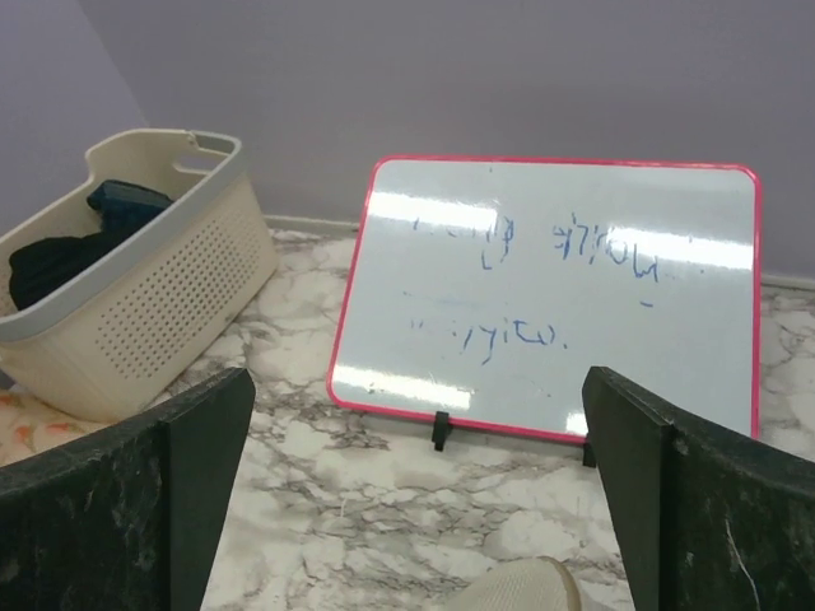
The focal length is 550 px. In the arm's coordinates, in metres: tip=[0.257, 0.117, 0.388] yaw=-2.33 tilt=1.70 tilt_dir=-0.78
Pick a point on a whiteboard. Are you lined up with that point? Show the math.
Whiteboard: at (545, 267)
Spot straight below the gripper: below the image
Error right in the image ≈ 0.083 m
Error up in the image ≈ 0.353 m
Image right, in the arm's axes = (cos(yaw), sin(yaw)) = (cos(-2.33), sin(-2.33)) = (-0.688, -0.725)
Image up, in the arm's axes = (-sin(yaw), cos(yaw)) = (0.725, -0.688)
Move = error right × image right + error up × image up = 0.083 × (-0.688, -0.725) + 0.353 × (0.725, -0.688) = (0.199, -0.303) m
Goal = tip + move = (0.257, 0.117) + (0.199, -0.303) = (0.456, -0.186) m
Length of the move = √(0.199² + (-0.303)²) = 0.363 m
Lined up (within 0.02 m)? 0.363 ≥ 0.02, so no
